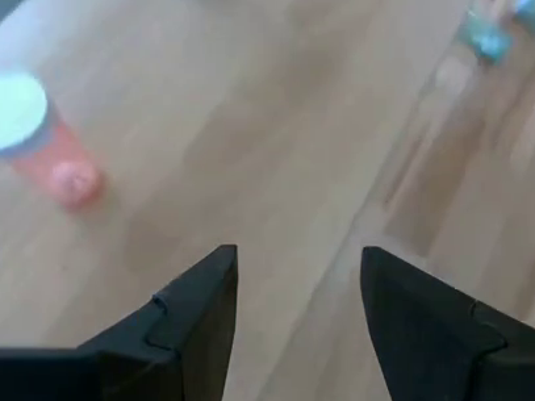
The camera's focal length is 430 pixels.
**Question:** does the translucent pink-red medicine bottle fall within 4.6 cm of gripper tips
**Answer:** Nope.

